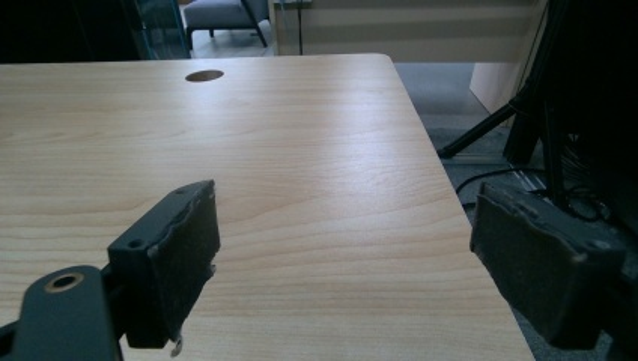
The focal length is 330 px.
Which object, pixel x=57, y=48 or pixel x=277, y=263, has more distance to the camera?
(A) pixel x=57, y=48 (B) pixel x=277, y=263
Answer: A
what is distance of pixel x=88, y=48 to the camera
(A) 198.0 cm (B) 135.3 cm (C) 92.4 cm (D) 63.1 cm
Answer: B
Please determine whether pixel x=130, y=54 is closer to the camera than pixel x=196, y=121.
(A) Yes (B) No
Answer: B
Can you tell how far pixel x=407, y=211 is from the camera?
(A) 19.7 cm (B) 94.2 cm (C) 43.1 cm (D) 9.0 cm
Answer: A
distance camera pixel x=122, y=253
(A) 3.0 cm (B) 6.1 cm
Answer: B
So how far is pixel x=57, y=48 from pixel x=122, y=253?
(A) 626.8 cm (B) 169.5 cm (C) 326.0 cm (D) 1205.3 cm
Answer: B
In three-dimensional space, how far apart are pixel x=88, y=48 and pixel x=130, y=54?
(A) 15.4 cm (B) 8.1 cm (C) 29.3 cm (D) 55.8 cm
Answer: A
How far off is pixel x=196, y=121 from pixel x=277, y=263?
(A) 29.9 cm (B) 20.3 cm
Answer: B
